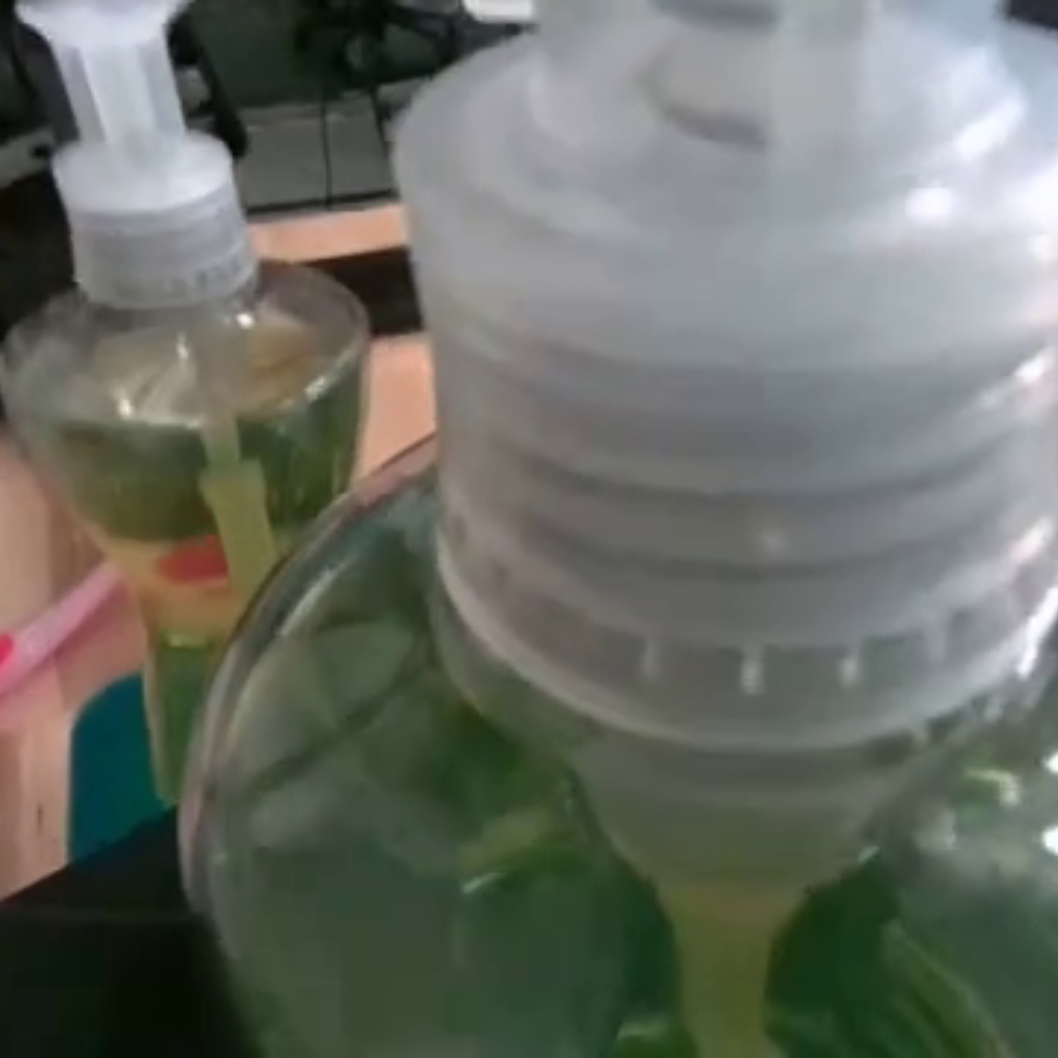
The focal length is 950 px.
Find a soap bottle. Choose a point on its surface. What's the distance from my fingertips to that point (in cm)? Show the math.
Where the fingertips would meet: at (686, 689), depth: about 10.9 cm
Soap bottle: at (180, 371), depth: about 15.5 cm
Forward = object depth - fingertip depth = 15.5 - 10.9 = 4.6 cm
Right of the fingertips: about -7.8 cm
Down from the fingertips: about -4.4 cm
Total distance = sqrt(forward^2 + right^2 + down^2) = sqrt(4.6^2 + (-7.8)^2 + (-4.4)^2) = 10.1 cm
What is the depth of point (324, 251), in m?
0.655
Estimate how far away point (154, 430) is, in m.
0.154
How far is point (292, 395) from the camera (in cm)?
16.2
